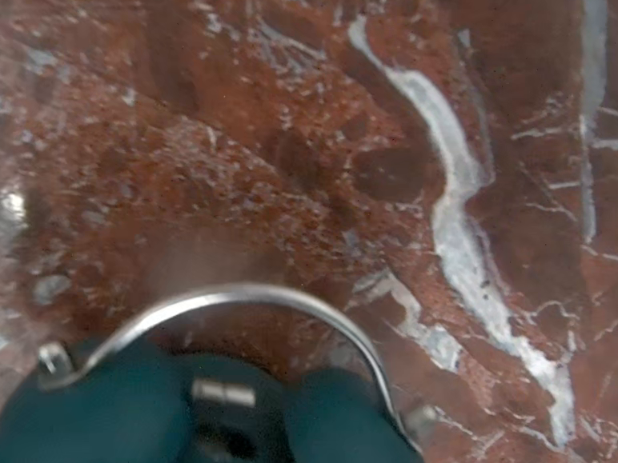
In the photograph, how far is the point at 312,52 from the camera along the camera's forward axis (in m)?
0.107

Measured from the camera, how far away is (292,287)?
0.420ft

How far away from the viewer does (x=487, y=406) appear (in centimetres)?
15.5

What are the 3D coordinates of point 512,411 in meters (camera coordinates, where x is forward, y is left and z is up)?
(0.158, -0.053, -0.045)

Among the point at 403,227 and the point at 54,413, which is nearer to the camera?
the point at 54,413

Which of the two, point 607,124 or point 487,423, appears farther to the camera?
point 487,423

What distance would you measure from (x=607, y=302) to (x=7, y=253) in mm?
145

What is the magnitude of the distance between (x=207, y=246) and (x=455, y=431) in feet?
0.282

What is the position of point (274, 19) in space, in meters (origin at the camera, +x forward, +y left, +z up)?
(0.103, 0.007, 0.039)

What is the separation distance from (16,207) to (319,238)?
0.066 m

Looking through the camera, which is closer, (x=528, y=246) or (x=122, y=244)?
(x=122, y=244)

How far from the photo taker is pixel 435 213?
12.8 centimetres

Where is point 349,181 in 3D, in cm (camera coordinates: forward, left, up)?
(12.0, -0.8, 1.1)

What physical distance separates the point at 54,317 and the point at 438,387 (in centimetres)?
9.8

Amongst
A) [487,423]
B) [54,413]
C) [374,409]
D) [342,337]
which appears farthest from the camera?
[487,423]

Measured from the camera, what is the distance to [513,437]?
0.162 metres

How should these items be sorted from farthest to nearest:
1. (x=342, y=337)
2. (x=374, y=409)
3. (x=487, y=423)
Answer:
(x=487, y=423)
(x=342, y=337)
(x=374, y=409)

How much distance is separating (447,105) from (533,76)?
0.063 feet

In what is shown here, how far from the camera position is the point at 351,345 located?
13.8 centimetres

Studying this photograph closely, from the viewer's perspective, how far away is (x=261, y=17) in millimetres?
102

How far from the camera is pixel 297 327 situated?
0.435 ft

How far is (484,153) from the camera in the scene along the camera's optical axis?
12.4 cm

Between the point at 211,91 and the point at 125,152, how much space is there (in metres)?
0.021
